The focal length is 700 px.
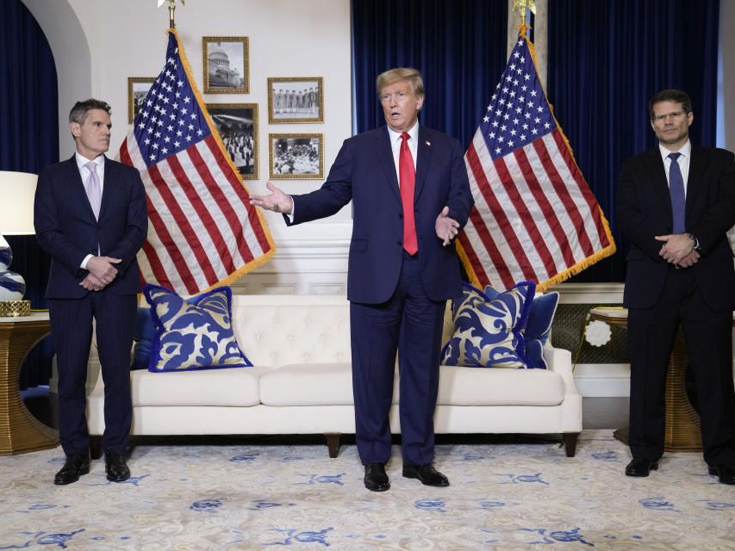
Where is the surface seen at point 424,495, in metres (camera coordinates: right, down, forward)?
(0.21, 0.83, 2.66)

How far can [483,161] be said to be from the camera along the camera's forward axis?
4199 mm

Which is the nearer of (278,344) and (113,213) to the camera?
(113,213)

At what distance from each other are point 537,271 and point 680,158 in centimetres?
136

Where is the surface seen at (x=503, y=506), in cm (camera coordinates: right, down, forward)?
(49, 83, 252)

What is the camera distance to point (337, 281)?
196 inches

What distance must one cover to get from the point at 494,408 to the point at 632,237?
1.02 metres

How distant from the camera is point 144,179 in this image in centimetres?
411

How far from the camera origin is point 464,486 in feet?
9.10

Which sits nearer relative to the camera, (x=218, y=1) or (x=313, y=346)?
(x=313, y=346)

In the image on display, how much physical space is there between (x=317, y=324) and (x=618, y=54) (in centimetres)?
303

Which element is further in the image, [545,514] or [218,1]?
[218,1]

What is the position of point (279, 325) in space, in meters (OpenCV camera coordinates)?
(-0.47, 0.27, 3.81)

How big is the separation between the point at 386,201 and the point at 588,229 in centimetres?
183

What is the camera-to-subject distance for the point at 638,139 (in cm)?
500

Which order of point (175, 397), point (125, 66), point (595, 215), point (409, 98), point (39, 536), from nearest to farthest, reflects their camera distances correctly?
1. point (39, 536)
2. point (409, 98)
3. point (175, 397)
4. point (595, 215)
5. point (125, 66)

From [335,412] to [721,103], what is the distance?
388 centimetres

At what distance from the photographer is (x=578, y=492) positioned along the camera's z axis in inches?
106

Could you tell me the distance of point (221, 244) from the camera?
413cm

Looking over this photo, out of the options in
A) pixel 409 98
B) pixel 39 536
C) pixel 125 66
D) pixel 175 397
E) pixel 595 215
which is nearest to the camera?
pixel 39 536

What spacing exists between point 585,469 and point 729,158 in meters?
1.44

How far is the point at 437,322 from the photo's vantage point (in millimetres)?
2843

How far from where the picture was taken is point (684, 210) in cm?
285
